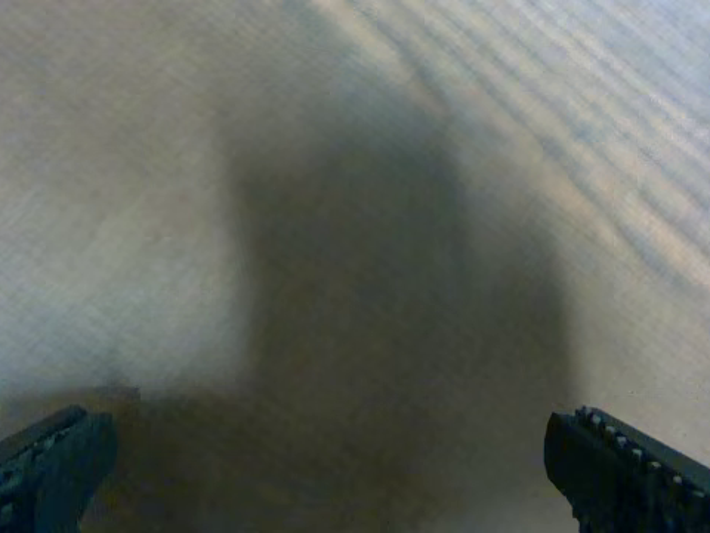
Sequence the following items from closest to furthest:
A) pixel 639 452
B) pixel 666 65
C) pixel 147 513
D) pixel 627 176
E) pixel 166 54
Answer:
1. pixel 639 452
2. pixel 147 513
3. pixel 166 54
4. pixel 627 176
5. pixel 666 65

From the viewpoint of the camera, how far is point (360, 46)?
147 millimetres

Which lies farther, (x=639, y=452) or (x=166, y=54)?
(x=166, y=54)

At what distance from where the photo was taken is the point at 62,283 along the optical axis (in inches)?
4.14

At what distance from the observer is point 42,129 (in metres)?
0.11

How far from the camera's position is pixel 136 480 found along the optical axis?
100 millimetres

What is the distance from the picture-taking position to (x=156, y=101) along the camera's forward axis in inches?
4.83

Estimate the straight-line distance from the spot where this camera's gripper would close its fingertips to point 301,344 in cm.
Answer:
2.9

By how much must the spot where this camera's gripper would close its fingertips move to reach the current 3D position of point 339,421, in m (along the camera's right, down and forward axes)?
(0.001, 0.004, 0.022)

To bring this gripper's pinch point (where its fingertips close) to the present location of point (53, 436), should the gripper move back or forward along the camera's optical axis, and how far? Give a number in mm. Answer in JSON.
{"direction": "back", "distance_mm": 18}

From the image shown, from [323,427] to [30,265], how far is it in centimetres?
7.7

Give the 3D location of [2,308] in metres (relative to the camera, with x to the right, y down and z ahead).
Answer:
(-0.077, 0.009, 0.100)

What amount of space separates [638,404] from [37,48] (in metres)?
0.19

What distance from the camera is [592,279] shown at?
0.500 feet

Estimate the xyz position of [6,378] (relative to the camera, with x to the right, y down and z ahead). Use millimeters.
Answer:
(-74, 24, 97)

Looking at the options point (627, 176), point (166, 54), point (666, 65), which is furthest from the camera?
point (666, 65)

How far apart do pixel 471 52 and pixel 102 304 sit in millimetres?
136

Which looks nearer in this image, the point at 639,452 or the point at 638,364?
the point at 639,452

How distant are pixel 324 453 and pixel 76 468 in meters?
0.05

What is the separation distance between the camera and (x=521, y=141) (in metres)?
0.16

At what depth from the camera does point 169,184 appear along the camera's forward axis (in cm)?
11.8

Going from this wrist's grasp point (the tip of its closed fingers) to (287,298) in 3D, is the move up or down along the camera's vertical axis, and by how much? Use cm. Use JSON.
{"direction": "up", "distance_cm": 2.6}

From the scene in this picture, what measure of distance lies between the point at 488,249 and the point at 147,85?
0.344 ft

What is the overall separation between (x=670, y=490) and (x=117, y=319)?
4.24 inches

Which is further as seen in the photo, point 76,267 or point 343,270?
point 343,270

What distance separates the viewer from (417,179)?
0.14 m

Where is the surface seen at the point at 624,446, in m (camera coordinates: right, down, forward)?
(0.044, 0.029, 0.080)
